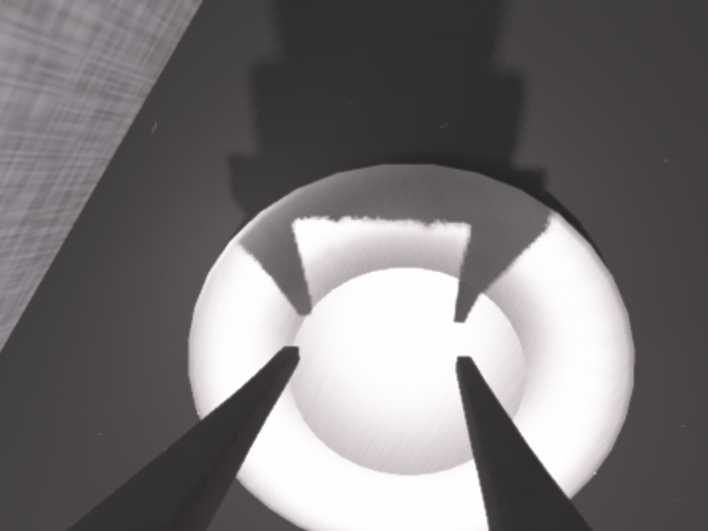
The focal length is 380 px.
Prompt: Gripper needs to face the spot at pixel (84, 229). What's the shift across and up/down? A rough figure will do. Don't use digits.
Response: Left: fourteen centimetres / up: five centimetres.

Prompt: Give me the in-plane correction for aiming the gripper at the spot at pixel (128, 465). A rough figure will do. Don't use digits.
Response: Left: fifteen centimetres / down: nine centimetres.

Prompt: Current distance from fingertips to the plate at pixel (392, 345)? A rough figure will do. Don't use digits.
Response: Three centimetres.

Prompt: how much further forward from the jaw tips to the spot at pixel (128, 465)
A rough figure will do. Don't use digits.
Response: Three centimetres.

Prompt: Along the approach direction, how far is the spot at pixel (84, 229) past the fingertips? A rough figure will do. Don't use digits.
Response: Three centimetres.

